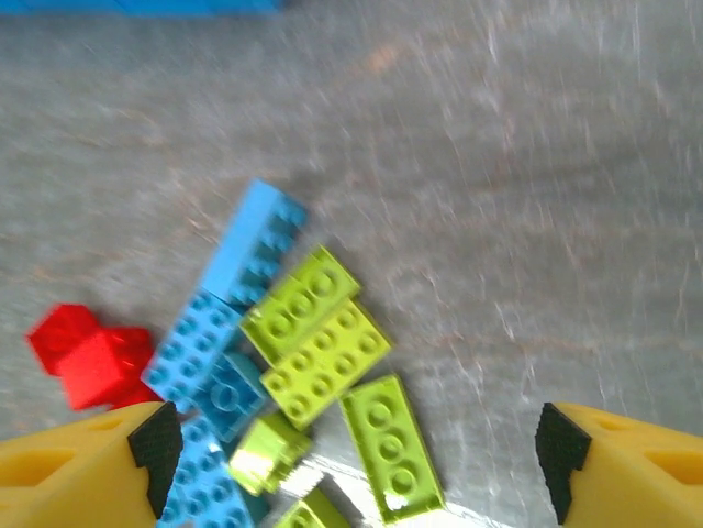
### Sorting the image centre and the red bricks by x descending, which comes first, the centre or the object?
the centre

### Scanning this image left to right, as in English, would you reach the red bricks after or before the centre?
before

